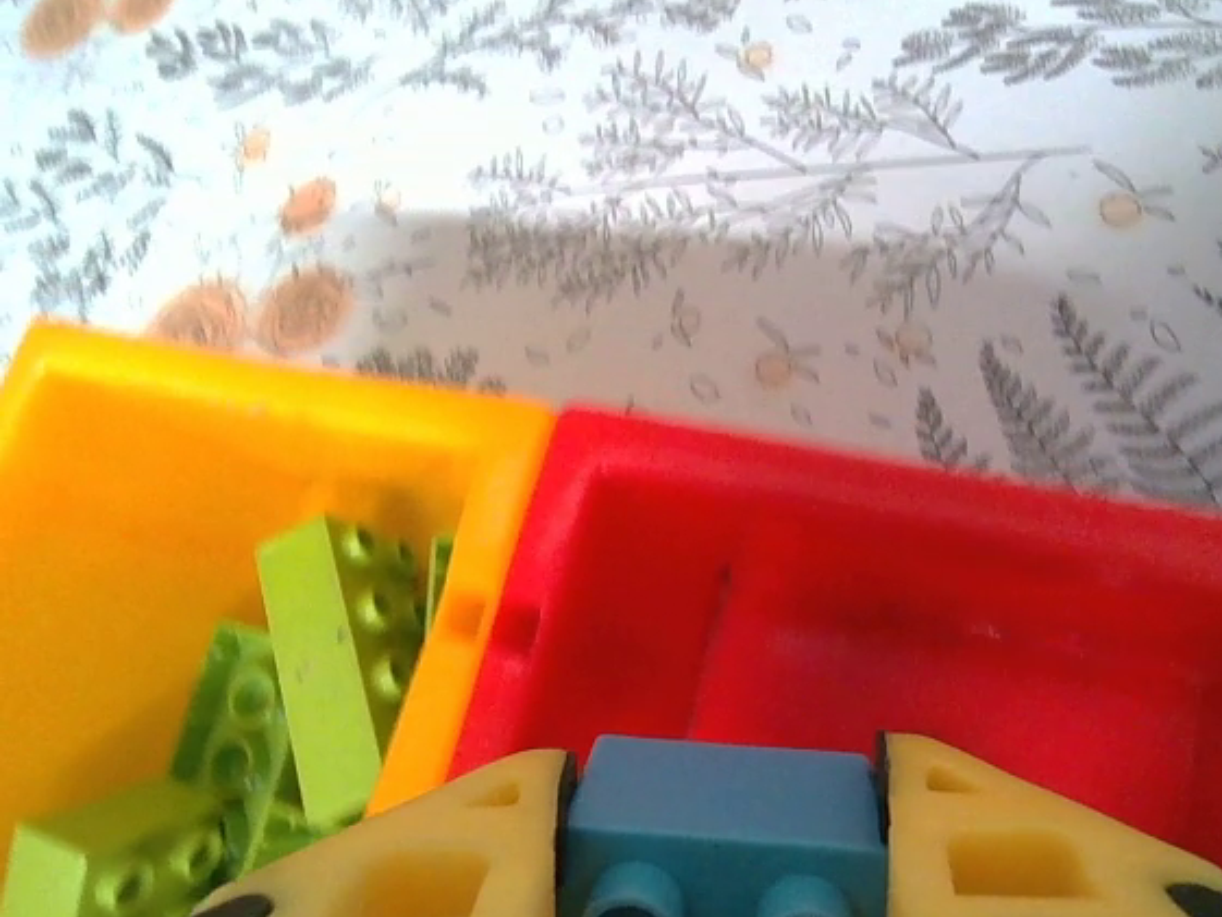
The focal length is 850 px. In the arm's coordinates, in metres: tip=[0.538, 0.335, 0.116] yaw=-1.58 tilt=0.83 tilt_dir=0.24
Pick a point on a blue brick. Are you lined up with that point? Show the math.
Blue brick: pixel (726, 850)
Where the gripper would land if lowered vertically: (714, 791)
Offset right in the picture ~ 0.005 m
Offset up in the picture ~ -0.004 m
Picture right, in the arm's axes = (cos(yaw), sin(yaw)) = (cos(-1.58), sin(-1.58)) = (-0.009, -1.000)
Picture up, in the arm's axes = (-sin(yaw), cos(yaw)) = (1.000, -0.009)
Move = offset right * picture right + offset up * picture up = 0.005 * (-0.009, -1.000) + (-0.004) * (1.000, -0.009) = (-0.004, -0.005) m
Goal = tip + move = (0.538, 0.335) + (-0.004, -0.005) = (0.534, 0.330) m
Distance to move = sqrt((-0.004)**2 + (-0.005)**2) = 0.006 m
Lined up (within 0.02 m)? 0.006 < 0.02, so yes
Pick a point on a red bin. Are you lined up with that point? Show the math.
Red bin: pixel (981, 665)
Where the gripper would land if lowered vertically: (714, 791)
Offset right in the picture ~ 0.033 m
Offset up in the picture ~ 0.023 m
Picture right, in the arm's axes = (cos(yaw), sin(yaw)) = (cos(-1.58), sin(-1.58)) = (-0.009, -1.000)
Picture up, in the arm's axes = (-sin(yaw), cos(yaw)) = (1.000, -0.009)
Move = offset right * picture right + offset up * picture up = 0.033 * (-0.009, -1.000) + 0.023 * (1.000, -0.009) = (0.023, -0.033) m
Goal = tip + move = (0.538, 0.335) + (0.023, -0.033) = (0.561, 0.302) m
Distance to move = sqrt(0.023**2 + (-0.033)**2) = 0.040 m
Lined up (within 0.02 m)? 0.040 >= 0.02, so no
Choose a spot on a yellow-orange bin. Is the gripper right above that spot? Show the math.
Yellow-orange bin: pixel (131, 512)
Where the gripper would land if lowered vertically: (714, 791)
Offset right in the picture ~ -0.138 m
Offset up in the picture ~ 0.058 m
Picture right, in the arm's axes = (cos(yaw), sin(yaw)) = (cos(-1.58), sin(-1.58)) = (-0.009, -1.000)
Picture up, in the arm's axes = (-sin(yaw), cos(yaw)) = (1.000, -0.009)
Move = offset right * picture right + offset up * picture up = -0.138 * (-0.009, -1.000) + 0.058 * (1.000, -0.009) = (0.059, 0.137) m
Goal = tip + move = (0.538, 0.335) + (0.059, 0.137) = (0.597, 0.472) m
Distance to move = sqrt(0.059**2 + 0.137**2) = 0.149 m
Lined up (within 0.02 m)? 0.149 >= 0.02, so no
